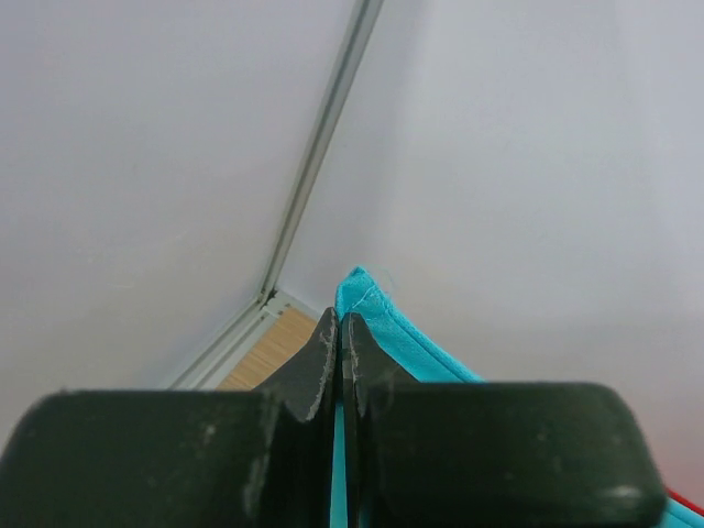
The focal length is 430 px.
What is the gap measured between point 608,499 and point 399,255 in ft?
2.498

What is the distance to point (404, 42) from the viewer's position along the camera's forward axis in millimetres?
611

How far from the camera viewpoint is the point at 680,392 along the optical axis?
2.335 ft

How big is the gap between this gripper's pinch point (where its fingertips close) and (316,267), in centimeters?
72.9

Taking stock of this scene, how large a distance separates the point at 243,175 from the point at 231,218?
0.070m

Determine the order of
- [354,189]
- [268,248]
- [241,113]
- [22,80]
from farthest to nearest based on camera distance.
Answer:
[268,248] → [354,189] → [241,113] → [22,80]

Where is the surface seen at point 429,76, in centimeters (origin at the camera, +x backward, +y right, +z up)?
(-62.1, 11.1, 27.4)

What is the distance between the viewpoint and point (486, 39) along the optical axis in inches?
22.52

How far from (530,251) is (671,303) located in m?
0.218

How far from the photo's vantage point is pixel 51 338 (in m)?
0.394

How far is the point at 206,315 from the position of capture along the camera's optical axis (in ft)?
2.375

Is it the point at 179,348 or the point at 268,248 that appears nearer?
the point at 179,348

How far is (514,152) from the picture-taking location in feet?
2.060

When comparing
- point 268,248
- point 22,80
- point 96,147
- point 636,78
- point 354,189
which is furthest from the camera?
point 268,248

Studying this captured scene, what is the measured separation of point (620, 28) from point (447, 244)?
0.374 m

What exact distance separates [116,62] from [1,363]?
0.861 feet

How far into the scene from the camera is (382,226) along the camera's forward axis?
2.528ft

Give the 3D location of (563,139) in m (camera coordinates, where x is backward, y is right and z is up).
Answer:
(-0.596, 0.293, 0.177)

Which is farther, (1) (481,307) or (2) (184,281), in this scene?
(1) (481,307)

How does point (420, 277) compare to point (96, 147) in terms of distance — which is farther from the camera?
point (420, 277)

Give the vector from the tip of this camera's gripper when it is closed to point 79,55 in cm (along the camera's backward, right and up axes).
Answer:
(-12.4, -17.1, 15.3)

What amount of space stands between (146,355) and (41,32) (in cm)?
45.4

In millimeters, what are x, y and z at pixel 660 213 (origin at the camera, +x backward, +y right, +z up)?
(-595, 429, 73)

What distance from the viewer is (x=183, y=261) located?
0.546m

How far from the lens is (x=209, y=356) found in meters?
0.771

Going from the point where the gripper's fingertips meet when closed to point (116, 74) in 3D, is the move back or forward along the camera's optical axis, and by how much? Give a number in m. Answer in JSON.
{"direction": "forward", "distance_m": 0.155}

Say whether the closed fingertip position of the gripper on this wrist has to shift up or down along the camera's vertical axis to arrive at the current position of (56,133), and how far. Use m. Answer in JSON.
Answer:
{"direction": "up", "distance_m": 0.108}
